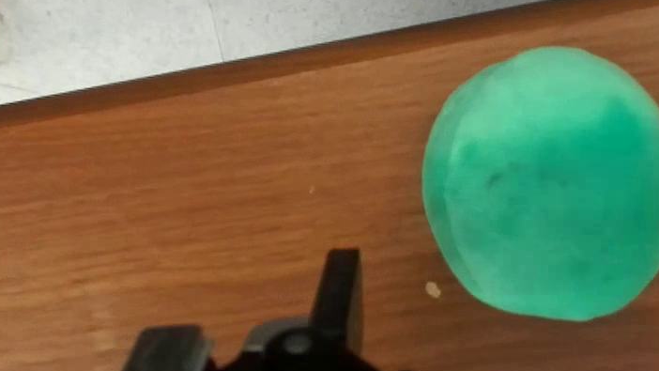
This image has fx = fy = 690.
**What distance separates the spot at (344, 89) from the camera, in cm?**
21.7 cm.

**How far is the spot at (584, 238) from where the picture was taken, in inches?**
About 5.8 in from the camera.

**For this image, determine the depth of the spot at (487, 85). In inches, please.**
The spot at (487, 85) sits about 6.2 in away.

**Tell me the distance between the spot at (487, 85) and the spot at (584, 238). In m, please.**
They're about 0.042 m apart.

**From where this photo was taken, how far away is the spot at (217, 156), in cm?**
It's roughly 23.3 cm from the lens.

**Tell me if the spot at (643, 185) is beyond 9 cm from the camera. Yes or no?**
yes

